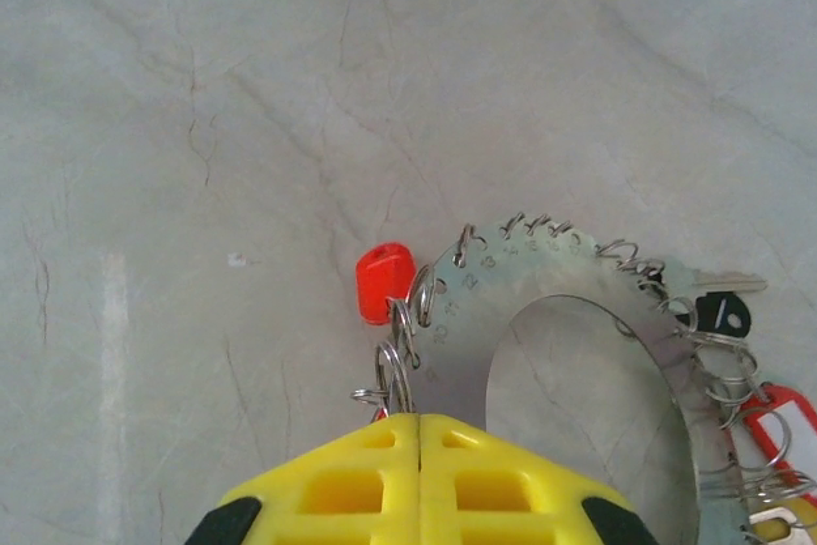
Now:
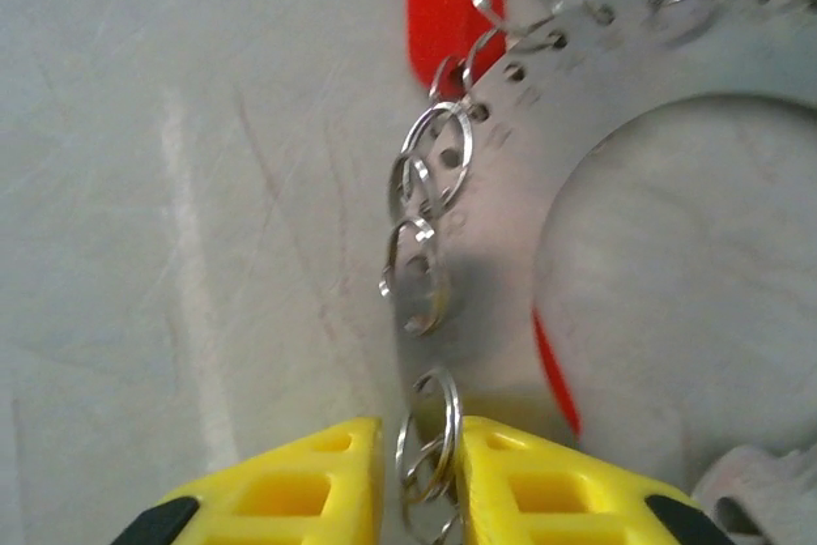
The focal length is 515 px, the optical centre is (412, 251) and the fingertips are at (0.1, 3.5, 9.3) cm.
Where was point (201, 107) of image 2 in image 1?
[201, 348]
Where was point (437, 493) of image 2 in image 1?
out of view
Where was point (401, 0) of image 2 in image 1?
[336, 284]
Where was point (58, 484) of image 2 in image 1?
out of view
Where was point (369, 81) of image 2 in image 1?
[312, 335]
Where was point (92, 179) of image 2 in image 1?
[118, 395]
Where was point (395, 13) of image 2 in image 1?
[331, 292]
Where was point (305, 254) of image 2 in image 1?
[261, 450]
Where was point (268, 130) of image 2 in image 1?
[244, 364]
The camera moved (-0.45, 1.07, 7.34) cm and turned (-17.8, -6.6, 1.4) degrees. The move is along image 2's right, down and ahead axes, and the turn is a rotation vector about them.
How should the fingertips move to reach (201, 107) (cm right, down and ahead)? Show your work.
Same point in image 1: (201, 348)
Lens distortion: small
Corrected for the turn = (201, 348) rotated by (17.8, 6.6, -1.4) degrees = (270, 190)
Disparity in y = 190 - 107 = 83 px
Pixels from centre = 190 - 251 = -61 px
Depth = (focal length × move down - pixels from centre × move ahead) / disparity = (515 × 1.07 - (-61) × 7.34) / 83 = (551.05 - (-447.74)) / 83 = 998.79 / 83 = 12.0 cm
Right of the camera = (x - centre x) × depth / focal length = (201 - 412) × 12.0 / 515 = -4.9 cm
Down from the camera = (y - centre y) × depth / focal length = (107 - 251) × 12.0 / 515 = -3.4 cm
Offset = (right, down, depth) - fingertips = (-4.9, -3.4, 12.0) - (0.1, 3.5, 9.3) = (-5.0, -6.9, 2.7) cm
Between the fingers? no
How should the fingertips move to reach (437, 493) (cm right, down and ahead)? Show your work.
Same point in image 1: out of view, so can't triangulate
Depth by eye ≈ 10.0 cm
Right of the camera = (x - centre x) × depth / focal length = (437 - 412) × 10.0 / 515 = 0.5 cm
Down from the camera = (y - centre y) × depth / focal length = (493 - 251) × 10.0 / 515 = 4.7 cm
Offset = (right, down, depth) - fingertips = (0.5, 4.7, 10.0) - (0.1, 3.5, 9.3) = (0.4, 1.2, 0.7) cm
Between the fingers? maybe
